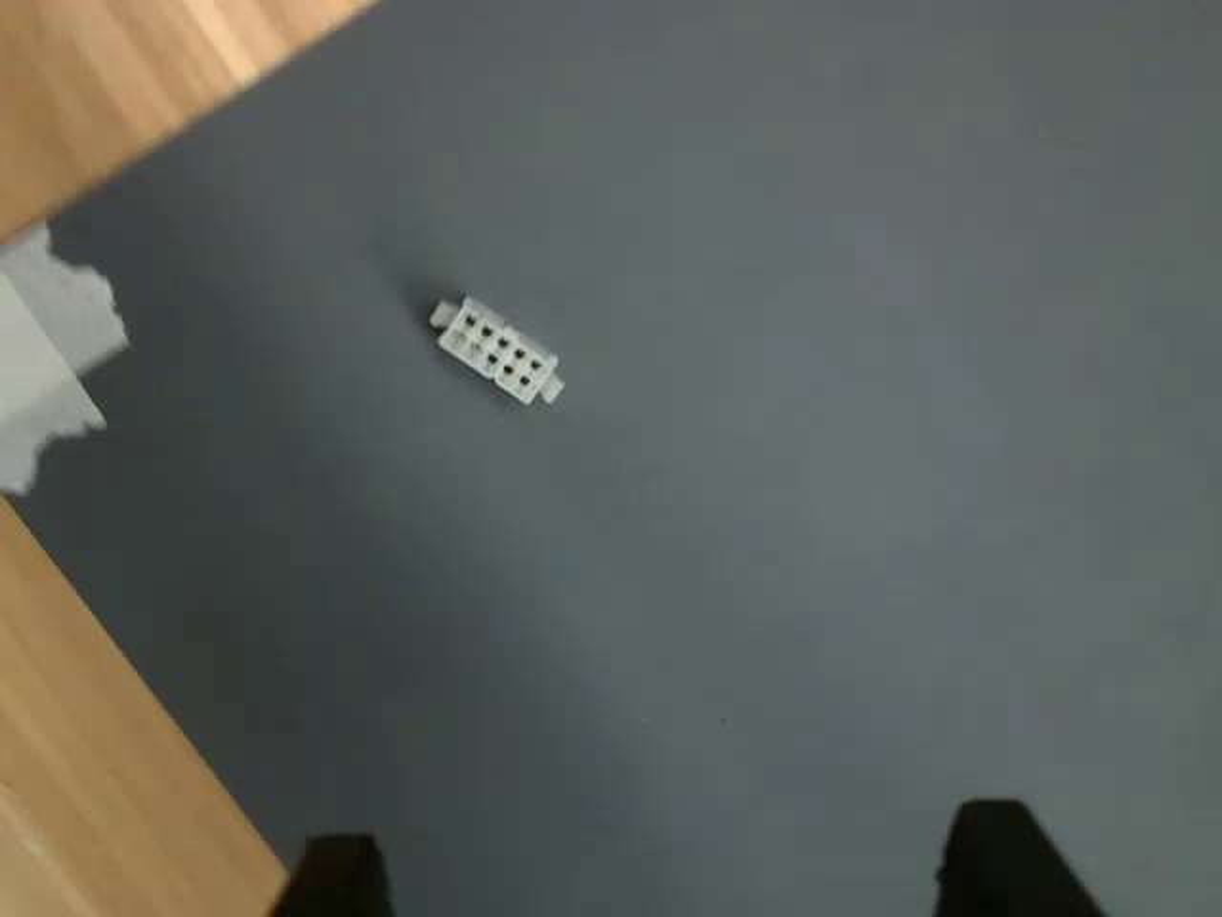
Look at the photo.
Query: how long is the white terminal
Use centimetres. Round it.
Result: 3 cm
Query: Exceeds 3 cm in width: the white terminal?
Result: nope
